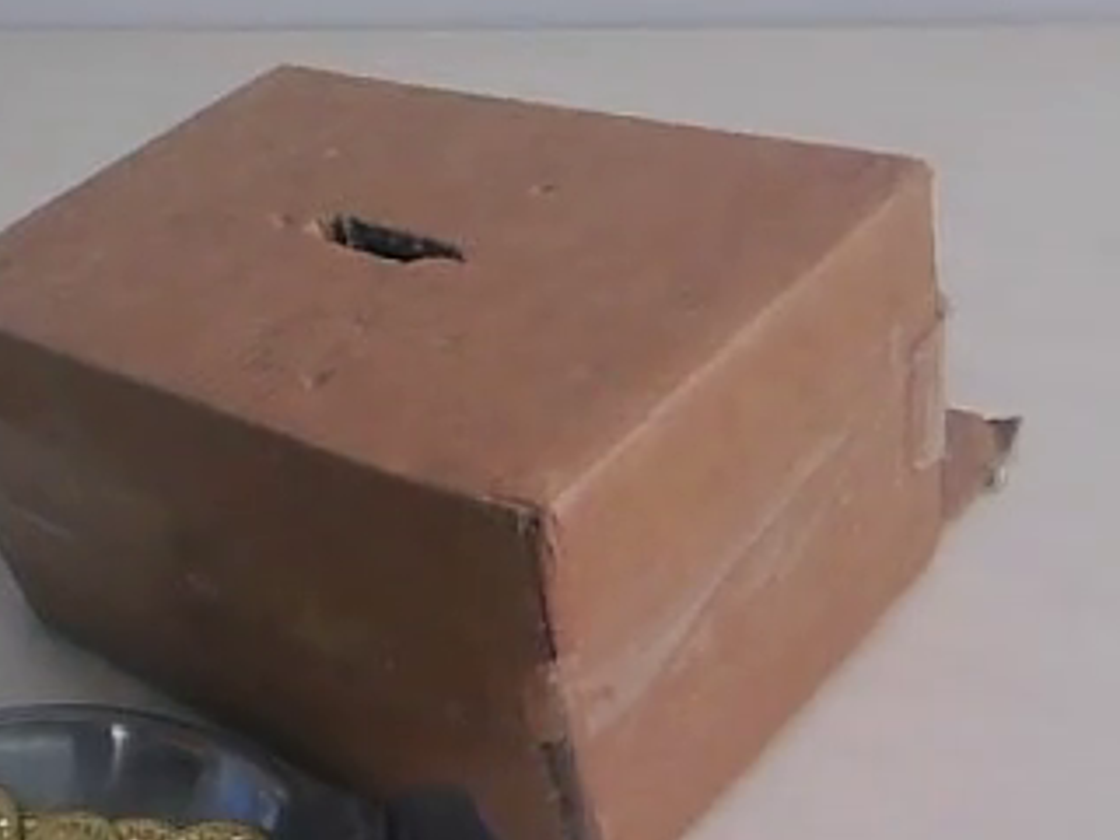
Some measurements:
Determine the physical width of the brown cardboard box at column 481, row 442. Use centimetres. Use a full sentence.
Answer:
To fit around the brown cardboard box at column 481, row 442, the fingers should spread 21.1 cm.
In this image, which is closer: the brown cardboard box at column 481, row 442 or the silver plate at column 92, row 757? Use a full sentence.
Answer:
Between the brown cardboard box at column 481, row 442 and the silver plate at column 92, row 757, the one more in the foreground is the brown cardboard box.
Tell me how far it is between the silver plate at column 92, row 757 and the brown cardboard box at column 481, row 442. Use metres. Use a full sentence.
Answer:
The silver plate at column 92, row 757 and the brown cardboard box at column 481, row 442 sit about 0.146 m from each other.
